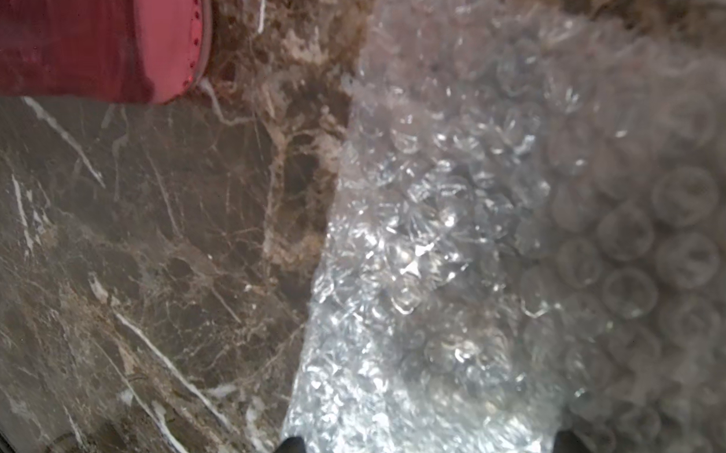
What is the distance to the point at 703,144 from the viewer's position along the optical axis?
0.061m

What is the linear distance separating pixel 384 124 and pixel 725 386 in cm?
9.1

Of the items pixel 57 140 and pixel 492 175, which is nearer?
pixel 492 175

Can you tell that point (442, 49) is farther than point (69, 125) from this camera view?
No

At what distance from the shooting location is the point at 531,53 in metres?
0.075

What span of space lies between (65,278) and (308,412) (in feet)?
0.550

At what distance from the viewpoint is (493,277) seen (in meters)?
0.090

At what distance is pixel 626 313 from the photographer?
0.074m

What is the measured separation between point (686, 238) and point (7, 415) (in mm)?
481

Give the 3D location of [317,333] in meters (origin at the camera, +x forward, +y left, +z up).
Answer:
(0.131, 0.014, -0.033)

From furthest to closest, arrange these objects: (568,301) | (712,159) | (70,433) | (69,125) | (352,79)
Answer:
(70,433)
(69,125)
(352,79)
(568,301)
(712,159)

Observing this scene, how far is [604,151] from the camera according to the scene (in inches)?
2.78

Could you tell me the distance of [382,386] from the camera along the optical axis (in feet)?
0.391

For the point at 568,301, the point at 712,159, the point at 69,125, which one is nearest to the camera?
the point at 712,159

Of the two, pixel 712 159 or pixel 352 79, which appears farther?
pixel 352 79

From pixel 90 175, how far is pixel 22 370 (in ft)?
0.679

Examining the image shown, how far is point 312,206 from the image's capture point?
0.120 metres

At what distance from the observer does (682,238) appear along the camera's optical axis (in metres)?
0.065

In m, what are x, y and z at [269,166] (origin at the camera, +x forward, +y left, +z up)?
(0.127, 0.027, 0.017)

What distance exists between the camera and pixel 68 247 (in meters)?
0.224

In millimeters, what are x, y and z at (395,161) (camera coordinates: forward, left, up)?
(100, -9, 16)

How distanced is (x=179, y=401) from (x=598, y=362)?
0.602ft

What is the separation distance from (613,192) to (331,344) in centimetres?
9.3
